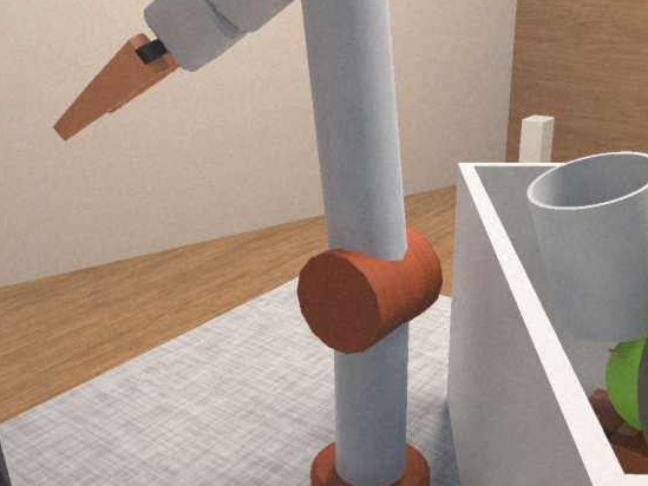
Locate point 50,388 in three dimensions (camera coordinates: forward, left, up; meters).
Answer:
(2.363, 0.900, -0.480)

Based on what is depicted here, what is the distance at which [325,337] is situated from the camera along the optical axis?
45.0 cm

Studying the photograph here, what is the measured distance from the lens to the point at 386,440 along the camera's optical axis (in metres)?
0.475

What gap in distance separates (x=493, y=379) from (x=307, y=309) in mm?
126

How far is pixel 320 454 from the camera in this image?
522 millimetres

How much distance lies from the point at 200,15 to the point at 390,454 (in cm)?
33.2

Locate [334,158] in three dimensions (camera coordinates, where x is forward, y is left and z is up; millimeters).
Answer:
(418, -6, 49)

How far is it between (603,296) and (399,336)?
5.08 inches

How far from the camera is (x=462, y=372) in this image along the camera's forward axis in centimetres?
53.7

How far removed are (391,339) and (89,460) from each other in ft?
0.950

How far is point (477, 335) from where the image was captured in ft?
1.499

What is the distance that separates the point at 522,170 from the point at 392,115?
0.190m

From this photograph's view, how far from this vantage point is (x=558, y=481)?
249 mm

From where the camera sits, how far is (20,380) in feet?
7.929

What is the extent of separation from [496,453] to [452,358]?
22.6 cm

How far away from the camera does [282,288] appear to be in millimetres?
892

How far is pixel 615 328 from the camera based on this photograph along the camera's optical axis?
1.469ft

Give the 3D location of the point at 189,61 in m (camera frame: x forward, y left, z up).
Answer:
(0.527, 0.098, 0.133)
